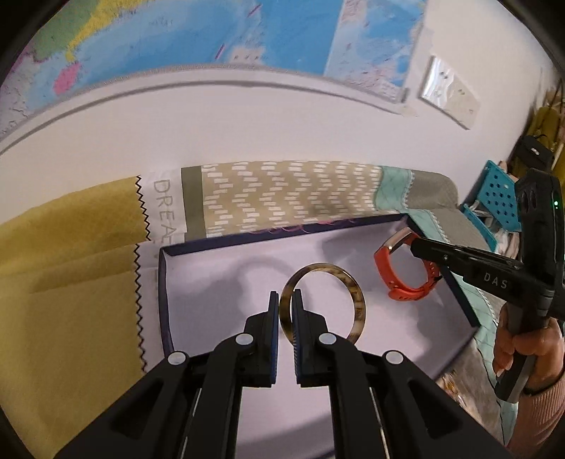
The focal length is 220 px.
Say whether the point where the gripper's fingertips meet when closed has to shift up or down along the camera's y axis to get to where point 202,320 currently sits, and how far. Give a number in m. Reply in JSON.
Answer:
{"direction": "down", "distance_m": 0.027}

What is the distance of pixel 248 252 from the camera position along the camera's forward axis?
0.647 feet

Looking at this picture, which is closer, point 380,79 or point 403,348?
point 403,348

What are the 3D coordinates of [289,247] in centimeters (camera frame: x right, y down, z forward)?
(0.7, 0.4, 21.2)

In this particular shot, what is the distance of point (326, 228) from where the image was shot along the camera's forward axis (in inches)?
8.76

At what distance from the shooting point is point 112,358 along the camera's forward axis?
0.116 metres

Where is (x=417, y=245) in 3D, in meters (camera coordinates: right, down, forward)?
(0.126, 0.001, 0.175)

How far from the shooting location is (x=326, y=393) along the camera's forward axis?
0.136 m

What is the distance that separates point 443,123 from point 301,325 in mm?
464

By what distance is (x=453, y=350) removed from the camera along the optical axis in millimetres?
170

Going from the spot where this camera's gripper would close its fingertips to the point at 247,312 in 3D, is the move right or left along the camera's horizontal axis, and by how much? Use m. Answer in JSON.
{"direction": "left", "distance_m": 0.029}

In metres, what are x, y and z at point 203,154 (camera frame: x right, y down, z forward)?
(-0.089, -0.101, 0.217)

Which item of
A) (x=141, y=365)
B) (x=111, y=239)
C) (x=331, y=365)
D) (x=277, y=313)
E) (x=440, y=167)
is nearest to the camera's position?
(x=331, y=365)

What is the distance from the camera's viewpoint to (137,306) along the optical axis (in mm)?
151

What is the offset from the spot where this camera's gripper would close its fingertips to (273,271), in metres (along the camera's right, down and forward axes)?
(-0.008, -0.009, 0.068)

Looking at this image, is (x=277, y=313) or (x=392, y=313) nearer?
(x=277, y=313)

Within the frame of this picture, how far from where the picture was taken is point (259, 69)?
16.4cm

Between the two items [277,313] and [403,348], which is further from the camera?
[403,348]

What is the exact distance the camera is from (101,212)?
0.588 feet

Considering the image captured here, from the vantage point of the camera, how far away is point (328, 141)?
264 millimetres

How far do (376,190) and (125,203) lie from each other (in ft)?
1.196

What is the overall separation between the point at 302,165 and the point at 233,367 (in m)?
0.247

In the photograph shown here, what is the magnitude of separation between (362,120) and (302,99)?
0.099 meters

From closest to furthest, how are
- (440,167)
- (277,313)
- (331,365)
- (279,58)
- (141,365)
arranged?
1. (331,365)
2. (277,313)
3. (141,365)
4. (279,58)
5. (440,167)

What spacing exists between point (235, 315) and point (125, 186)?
0.591 ft

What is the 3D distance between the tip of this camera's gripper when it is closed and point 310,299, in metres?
0.064

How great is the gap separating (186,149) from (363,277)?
9.28 inches
